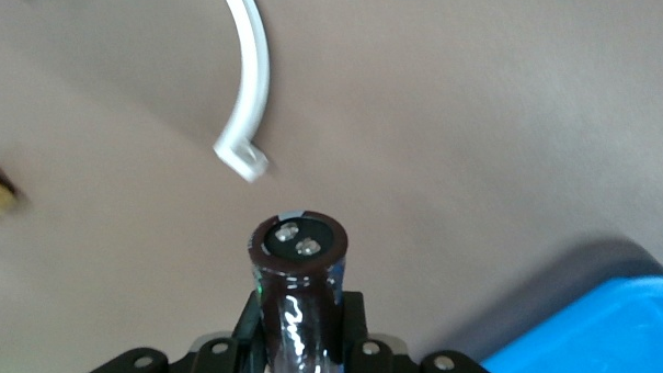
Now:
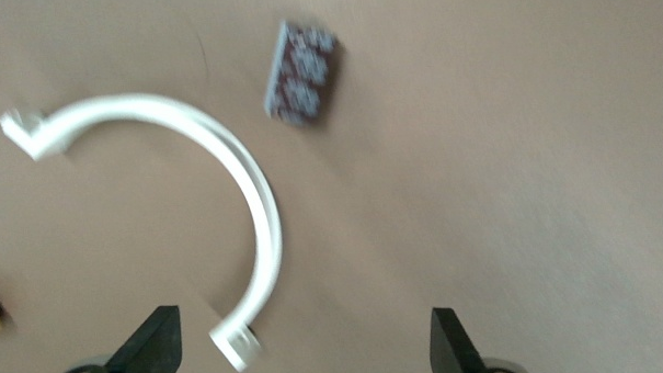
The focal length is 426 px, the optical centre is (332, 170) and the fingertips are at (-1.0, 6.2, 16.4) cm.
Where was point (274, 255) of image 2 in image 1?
[261, 57]
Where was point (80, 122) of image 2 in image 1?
out of view
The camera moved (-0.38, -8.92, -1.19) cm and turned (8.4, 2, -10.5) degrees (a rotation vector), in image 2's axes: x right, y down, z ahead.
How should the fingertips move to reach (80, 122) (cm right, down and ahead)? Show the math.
Same point in image 1: out of view, so can't triangulate
Depth ≈ 23.8 cm
Right of the camera = (x - centre x) × depth / focal length = (80 - 332) × 23.8 / 426 = -14.1 cm
Down from the camera = (y - centre y) × depth / focal length = (122 - 170) × 23.8 / 426 = -2.7 cm
Offset = (right, down, depth) - fingertips = (-14.1, -2.7, 23.8) - (-1.0, 6.2, 16.4) = (-13.1, -8.9, 7.4) cm
Between the fingers? no
